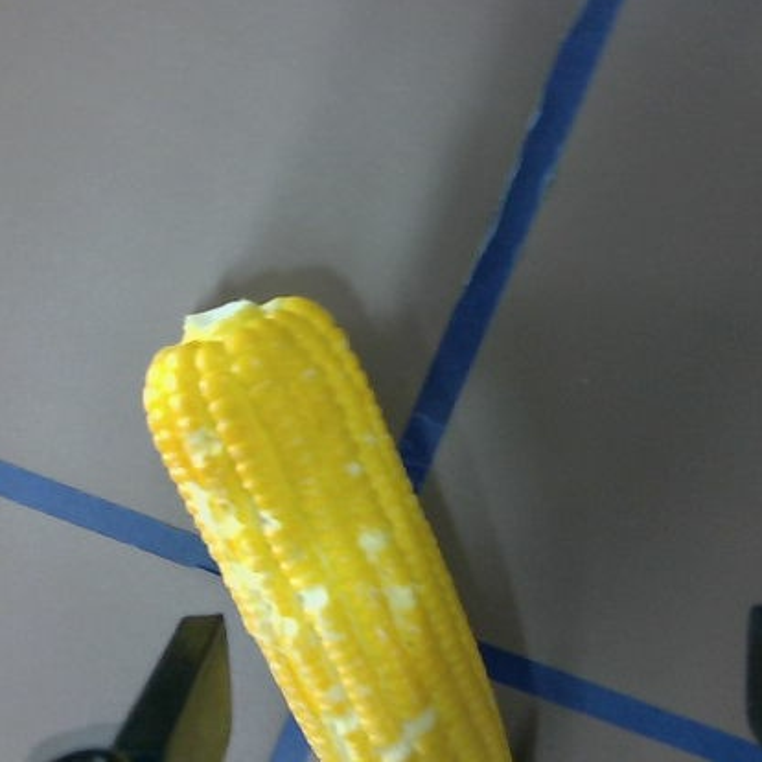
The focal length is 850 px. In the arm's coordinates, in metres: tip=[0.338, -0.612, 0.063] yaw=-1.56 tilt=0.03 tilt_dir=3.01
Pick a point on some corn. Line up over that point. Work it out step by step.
Corn: pixel (273, 440)
Where the gripper would land: (464, 498)
Offset right in the picture ≈ -0.042 m
Offset up in the picture ≈ 0.032 m
Picture right, in the arm's axes = (cos(yaw), sin(yaw)) = (cos(-1.56), sin(-1.56)) = (0.011, -1.000)
Picture up, in the arm's axes = (-sin(yaw), cos(yaw)) = (1.000, 0.011)
Move = offset right × picture right + offset up × picture up = -0.042 × (0.011, -1.000) + 0.032 × (1.000, 0.011) = (0.032, 0.042) m
Target = tip + move = (0.338, -0.612) + (0.032, 0.042) = (0.370, -0.570) m
Length of the move = √(0.032² + 0.042²) = 0.053 m
Lined up already (within 0.02 m)? 0.053 ≥ 0.02, so no
